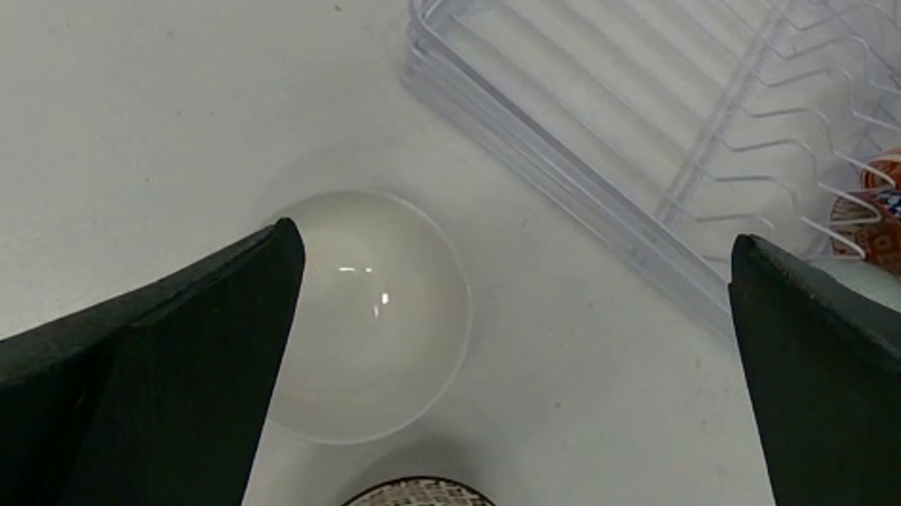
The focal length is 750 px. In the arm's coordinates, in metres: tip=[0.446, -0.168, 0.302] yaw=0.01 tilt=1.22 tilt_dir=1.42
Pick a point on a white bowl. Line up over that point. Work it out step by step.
White bowl: at (376, 352)
Spot straight below the gripper: (329, 331)
Error right in the picture ≈ 0.025 m
Error up in the picture ≈ -0.010 m
Picture right, in the arm's axes = (cos(yaw), sin(yaw)) = (cos(0.01), sin(0.01)) = (1.000, 0.010)
Picture up, in the arm's axes = (-sin(yaw), cos(yaw)) = (-0.010, 1.000)
Move = error right × picture right + error up × picture up = 0.025 × (1.000, 0.010) + (-0.010) × (-0.010, 1.000) = (0.025, -0.010) m
New position = tip + move = (0.446, -0.168) + (0.025, -0.010) = (0.471, -0.178) m
Distance to move = √(0.025² + (-0.010)²) = 0.027 m
Already lined up (within 0.02 m)? 0.027 ≥ 0.02, so no
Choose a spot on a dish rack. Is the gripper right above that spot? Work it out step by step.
Dish rack: at (696, 16)
Spot straight below the gripper: (329, 331)
Error right in the picture ≈ 0.244 m
Error up in the picture ≈ 0.239 m
Picture right, in the arm's axes = (cos(yaw), sin(yaw)) = (cos(0.01), sin(0.01)) = (1.000, 0.010)
Picture up, in the arm's axes = (-sin(yaw), cos(yaw)) = (-0.010, 1.000)
Move = error right × picture right + error up × picture up = 0.244 × (1.000, 0.010) + 0.239 × (-0.010, 1.000) = (0.242, 0.241) m
New position = tip + move = (0.446, -0.168) + (0.242, 0.241) = (0.688, 0.073) m
Distance to move = √(0.242² + 0.241²) = 0.342 m
Lined up (within 0.02 m)? 0.342 ≥ 0.02, so no
